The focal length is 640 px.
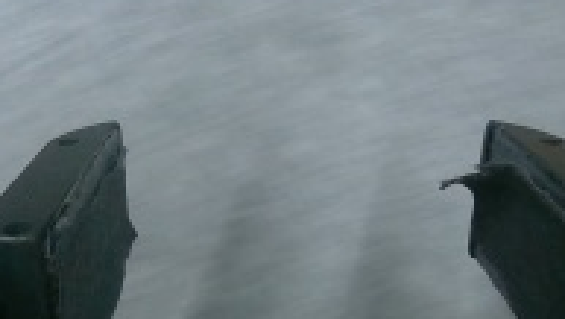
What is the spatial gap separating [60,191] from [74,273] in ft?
0.034

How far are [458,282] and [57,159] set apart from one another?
3.38 inches

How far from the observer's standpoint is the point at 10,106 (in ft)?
0.480

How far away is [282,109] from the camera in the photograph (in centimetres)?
15.0

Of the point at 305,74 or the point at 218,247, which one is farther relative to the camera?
the point at 305,74

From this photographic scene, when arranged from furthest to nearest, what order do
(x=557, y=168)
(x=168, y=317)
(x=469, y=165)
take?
1. (x=469, y=165)
2. (x=168, y=317)
3. (x=557, y=168)

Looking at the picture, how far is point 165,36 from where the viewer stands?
15.9 cm

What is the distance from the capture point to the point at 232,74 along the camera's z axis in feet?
0.504

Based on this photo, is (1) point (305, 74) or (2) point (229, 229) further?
(1) point (305, 74)

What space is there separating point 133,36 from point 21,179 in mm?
85

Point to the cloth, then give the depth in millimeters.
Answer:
(267, 4), 166 millimeters

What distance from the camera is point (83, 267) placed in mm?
81

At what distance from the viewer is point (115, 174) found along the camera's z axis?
97 millimetres

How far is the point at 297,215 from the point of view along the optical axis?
0.137 metres

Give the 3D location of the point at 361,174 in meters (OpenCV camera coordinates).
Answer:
(0.017, 0.003, 0.143)

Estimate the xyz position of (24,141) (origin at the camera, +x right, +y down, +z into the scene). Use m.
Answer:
(-0.058, -0.004, 0.142)

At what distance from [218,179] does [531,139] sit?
68mm

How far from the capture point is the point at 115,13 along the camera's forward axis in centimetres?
16.3
